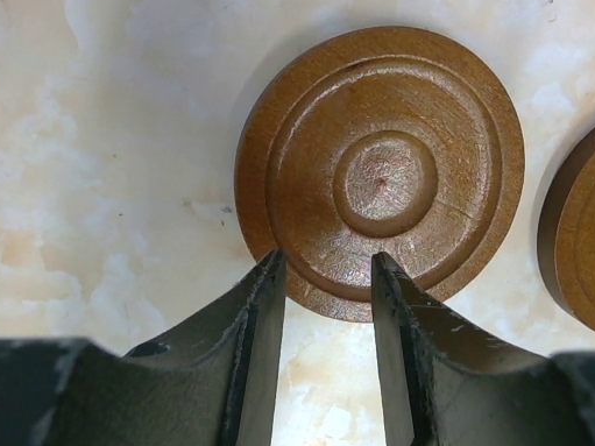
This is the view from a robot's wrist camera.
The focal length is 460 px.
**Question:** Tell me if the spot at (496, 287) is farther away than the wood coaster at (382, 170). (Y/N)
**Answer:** Y.

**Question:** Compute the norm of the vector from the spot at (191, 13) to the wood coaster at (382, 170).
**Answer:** 3.3 in.

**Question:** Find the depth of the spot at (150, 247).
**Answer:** 6.6 in.

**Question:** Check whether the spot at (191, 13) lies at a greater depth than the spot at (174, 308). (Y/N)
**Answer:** N.

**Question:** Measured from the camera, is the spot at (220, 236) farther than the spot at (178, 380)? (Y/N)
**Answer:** Y.

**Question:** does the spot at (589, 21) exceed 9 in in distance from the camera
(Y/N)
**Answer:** N.

